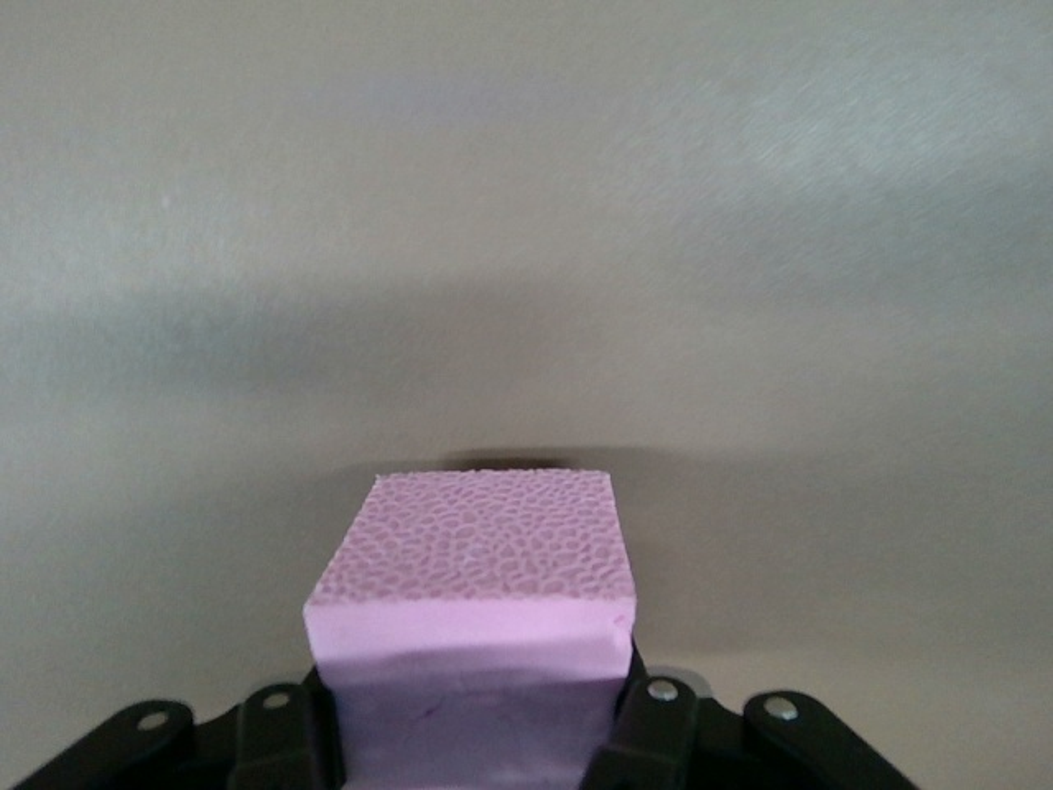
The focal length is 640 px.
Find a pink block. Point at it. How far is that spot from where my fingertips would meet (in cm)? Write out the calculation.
Where the fingertips would meet: pixel (488, 629), depth ≈ 16.4 cm
Pink block: pixel (469, 613), depth ≈ 11.0 cm
Forward = object depth - fingertip depth = 11.0 - 16.4 = -5.4 cm
Right of the fingertips ≈ 0.0 cm
Down from the fingertips ≈ -2.3 cm
Distance = √(forward² + right² + down²) = √((-5.4)² + 0.0² + (-2.3)²) = 5.9 cm
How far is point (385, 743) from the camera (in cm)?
11.8
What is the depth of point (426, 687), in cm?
11.4
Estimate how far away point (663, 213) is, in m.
0.17
